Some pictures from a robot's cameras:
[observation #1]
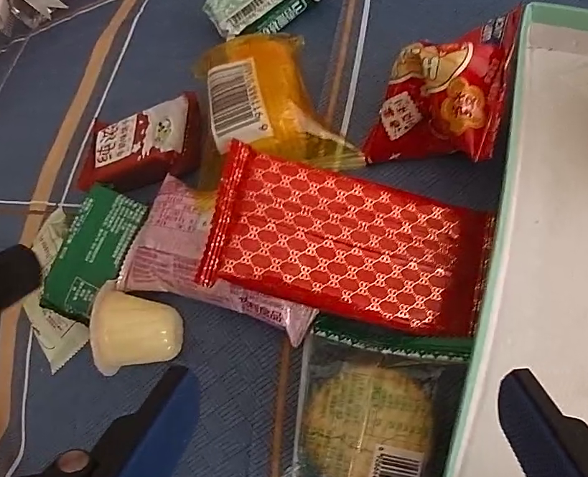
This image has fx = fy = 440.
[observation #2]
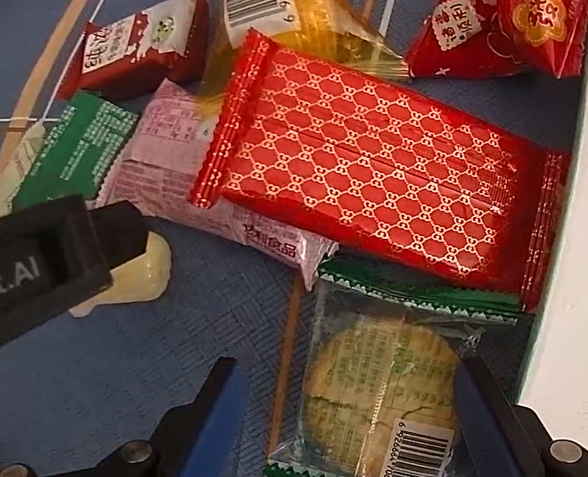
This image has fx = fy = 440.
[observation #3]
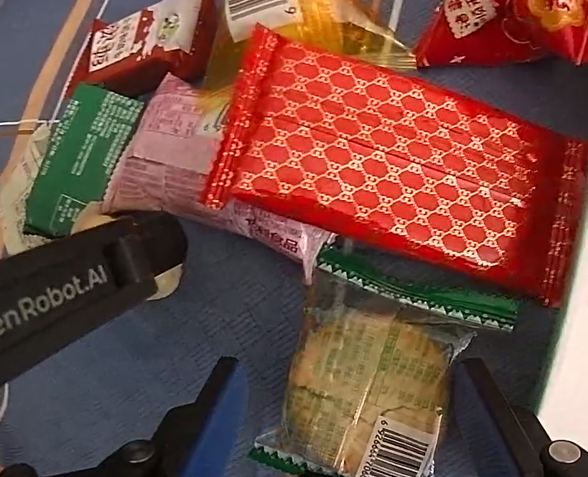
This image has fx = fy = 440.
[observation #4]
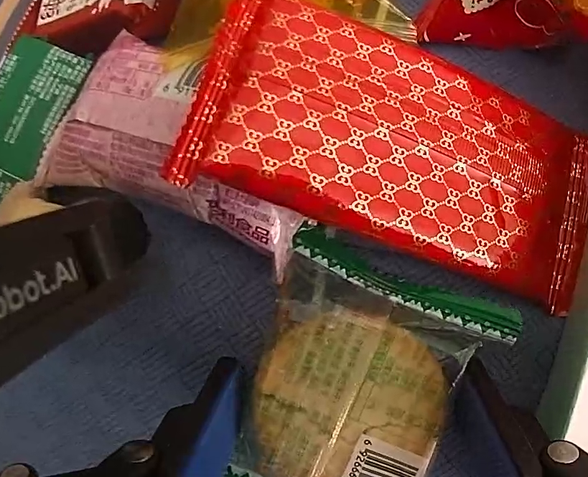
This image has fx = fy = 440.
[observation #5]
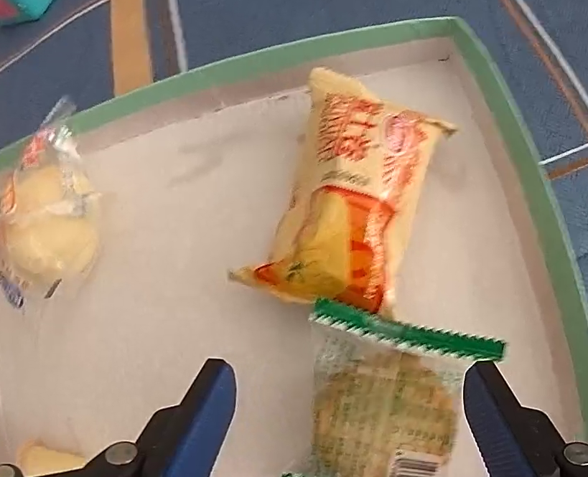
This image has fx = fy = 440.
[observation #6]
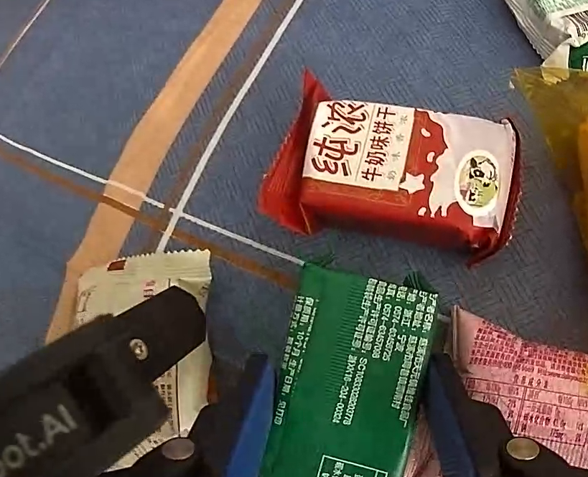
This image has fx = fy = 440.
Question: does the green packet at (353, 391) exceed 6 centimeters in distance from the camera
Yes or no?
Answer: Yes

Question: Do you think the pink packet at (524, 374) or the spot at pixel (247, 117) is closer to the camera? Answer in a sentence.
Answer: Of the spot at pixel (247, 117) and the pink packet at (524, 374), the one nearer the lens is the pink packet at (524, 374).

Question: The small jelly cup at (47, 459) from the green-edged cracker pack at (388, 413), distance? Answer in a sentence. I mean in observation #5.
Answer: The distance from the small jelly cup at (47, 459) to the green-edged cracker pack at (388, 413) is 15.1 centimeters.

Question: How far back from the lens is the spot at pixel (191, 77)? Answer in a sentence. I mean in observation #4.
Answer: Seen from the camera, the spot at pixel (191, 77) lies at a depth of 11.4 centimeters.

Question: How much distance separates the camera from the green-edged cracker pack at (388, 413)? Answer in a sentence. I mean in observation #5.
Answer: The distance from the camera to the green-edged cracker pack at (388, 413) is 13.6 centimeters.

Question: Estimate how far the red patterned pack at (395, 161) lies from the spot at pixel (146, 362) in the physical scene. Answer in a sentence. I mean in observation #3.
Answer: The vector from the spot at pixel (146, 362) to the red patterned pack at (395, 161) has a length of 13.0 centimeters.

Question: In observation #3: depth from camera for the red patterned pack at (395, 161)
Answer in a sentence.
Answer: The red patterned pack at (395, 161) is at a depth of 12.4 centimeters.

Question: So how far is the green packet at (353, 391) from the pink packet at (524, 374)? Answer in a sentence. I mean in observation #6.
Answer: A string stretched from the green packet at (353, 391) to the pink packet at (524, 374) would measure 4.3 centimeters.

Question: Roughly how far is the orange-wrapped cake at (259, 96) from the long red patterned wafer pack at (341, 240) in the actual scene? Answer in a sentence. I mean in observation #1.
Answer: The direct distance between the orange-wrapped cake at (259, 96) and the long red patterned wafer pack at (341, 240) works out to 7.3 centimeters.

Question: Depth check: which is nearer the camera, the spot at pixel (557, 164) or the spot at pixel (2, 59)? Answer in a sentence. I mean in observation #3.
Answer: The nearer to the camera, of the spot at pixel (557, 164) and the spot at pixel (2, 59), is the spot at pixel (557, 164).

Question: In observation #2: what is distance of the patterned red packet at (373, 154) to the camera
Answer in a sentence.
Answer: The patterned red packet at (373, 154) is at a depth of 13.0 centimeters.

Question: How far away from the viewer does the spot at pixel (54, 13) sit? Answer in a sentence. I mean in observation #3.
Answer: From where the picture was taken, the spot at pixel (54, 13) is about 28.0 centimeters away.

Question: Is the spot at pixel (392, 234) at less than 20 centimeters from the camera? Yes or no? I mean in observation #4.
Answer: Yes

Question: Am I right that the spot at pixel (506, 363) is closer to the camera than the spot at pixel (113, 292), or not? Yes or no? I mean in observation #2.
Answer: Yes

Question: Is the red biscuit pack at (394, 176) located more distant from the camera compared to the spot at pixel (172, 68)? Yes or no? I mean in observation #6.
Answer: No

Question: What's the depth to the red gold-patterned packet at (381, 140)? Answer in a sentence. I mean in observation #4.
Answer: The distance between the lens and the red gold-patterned packet at (381, 140) is 10.3 centimeters.

